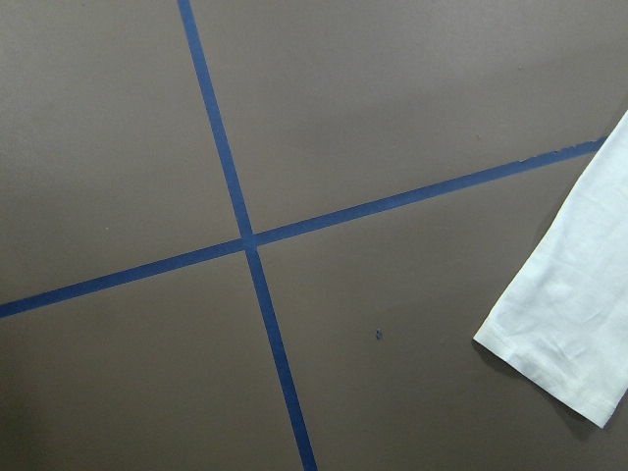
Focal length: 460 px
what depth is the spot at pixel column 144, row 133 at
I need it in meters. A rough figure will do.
0.37 meters

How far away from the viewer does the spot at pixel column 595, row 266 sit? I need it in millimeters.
367 millimeters

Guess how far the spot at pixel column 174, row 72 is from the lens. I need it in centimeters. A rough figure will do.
38 centimeters

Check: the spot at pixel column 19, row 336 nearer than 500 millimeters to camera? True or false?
true

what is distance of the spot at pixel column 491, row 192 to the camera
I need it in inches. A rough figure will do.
15 inches

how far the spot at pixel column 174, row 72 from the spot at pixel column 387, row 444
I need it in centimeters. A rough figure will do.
34 centimeters

